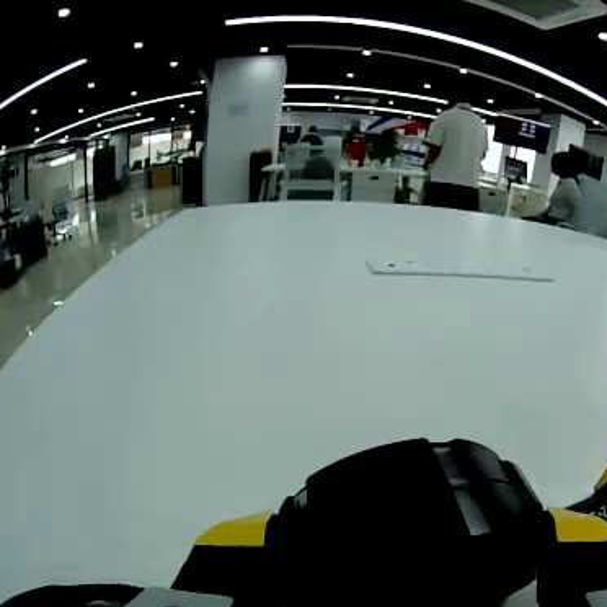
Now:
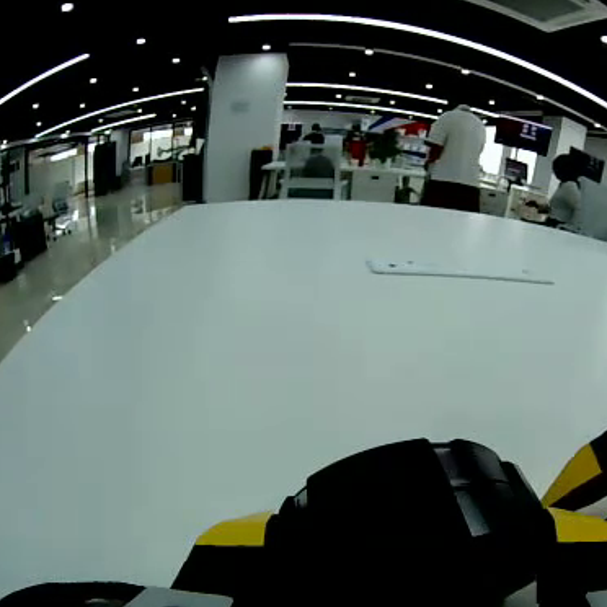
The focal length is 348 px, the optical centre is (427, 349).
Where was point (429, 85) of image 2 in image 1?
[428, 85]
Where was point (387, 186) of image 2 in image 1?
[387, 187]
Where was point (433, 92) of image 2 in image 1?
[431, 91]
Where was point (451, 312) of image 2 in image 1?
[451, 311]
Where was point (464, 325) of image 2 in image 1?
[465, 324]
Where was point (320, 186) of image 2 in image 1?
[320, 188]
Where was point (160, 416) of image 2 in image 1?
[161, 419]
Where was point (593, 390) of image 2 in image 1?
[595, 388]
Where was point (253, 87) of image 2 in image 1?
[251, 89]
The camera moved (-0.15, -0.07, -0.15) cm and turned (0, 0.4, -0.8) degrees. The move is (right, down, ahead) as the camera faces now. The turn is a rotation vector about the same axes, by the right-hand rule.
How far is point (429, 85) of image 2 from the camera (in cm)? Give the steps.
Match in image 1: (428, 85)
Lens distortion: too large to triangulate
Depth by eye ≈ 523.1 cm
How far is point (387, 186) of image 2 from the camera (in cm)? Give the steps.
Match in image 1: (387, 187)
Lens distortion: too large to triangulate
Depth by eye ≈ 297.1 cm
